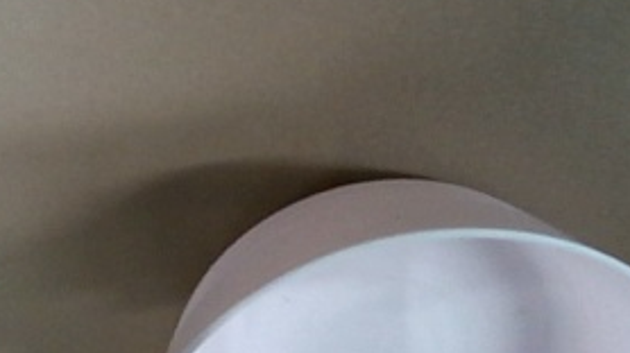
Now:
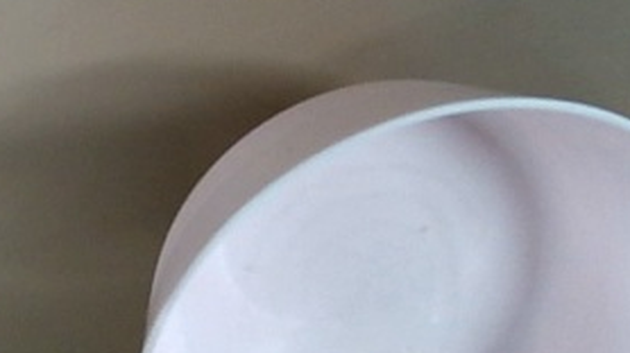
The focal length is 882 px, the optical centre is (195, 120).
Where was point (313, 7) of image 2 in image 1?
out of view
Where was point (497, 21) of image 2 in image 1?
out of view
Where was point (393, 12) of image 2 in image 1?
out of view
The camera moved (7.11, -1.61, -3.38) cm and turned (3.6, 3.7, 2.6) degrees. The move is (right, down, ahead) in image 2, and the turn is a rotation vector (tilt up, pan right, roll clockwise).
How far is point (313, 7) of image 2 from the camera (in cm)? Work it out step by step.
In image 1: out of view, so can't triangulate
Depth by eye ≈ 21.3 cm
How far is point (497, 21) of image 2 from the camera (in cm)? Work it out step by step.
In image 1: out of view, so can't triangulate
Depth by eye ≈ 22.0 cm
